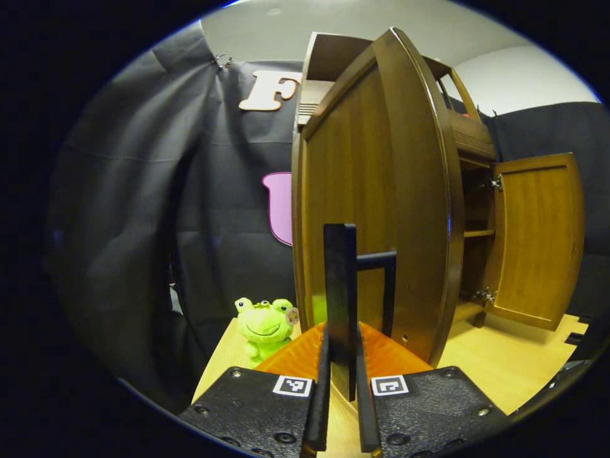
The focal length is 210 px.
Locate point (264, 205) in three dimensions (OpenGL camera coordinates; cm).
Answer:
(-14.9, 9.6, -71.6)

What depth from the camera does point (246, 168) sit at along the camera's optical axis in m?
0.699

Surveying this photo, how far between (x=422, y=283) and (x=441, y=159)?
0.077 m

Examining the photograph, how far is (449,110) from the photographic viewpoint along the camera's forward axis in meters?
0.348

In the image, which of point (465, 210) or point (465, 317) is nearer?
point (465, 317)

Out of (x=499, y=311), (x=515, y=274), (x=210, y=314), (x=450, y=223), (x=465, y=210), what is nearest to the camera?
(x=450, y=223)

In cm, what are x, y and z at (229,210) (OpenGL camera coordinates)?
(-27.3, 7.6, -69.4)

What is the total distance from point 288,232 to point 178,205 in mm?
407

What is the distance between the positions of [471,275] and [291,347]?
0.700 m

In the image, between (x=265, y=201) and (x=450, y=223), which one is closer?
(x=450, y=223)

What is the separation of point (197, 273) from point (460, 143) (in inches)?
35.40

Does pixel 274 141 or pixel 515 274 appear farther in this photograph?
pixel 274 141

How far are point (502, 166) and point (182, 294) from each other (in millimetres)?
1083

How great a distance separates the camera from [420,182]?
9.5 centimetres

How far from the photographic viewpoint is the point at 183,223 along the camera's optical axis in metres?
0.590

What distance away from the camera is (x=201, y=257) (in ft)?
2.092

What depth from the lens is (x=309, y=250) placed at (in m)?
0.318

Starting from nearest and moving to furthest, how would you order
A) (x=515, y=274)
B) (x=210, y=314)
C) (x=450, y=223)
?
(x=450, y=223) → (x=515, y=274) → (x=210, y=314)

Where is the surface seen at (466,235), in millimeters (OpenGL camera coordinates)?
(389, -15, -379)

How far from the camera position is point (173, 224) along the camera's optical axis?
1.829ft

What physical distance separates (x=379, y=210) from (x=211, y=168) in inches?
27.74

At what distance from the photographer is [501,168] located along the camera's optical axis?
33.9 centimetres

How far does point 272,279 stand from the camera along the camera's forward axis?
28.91 inches
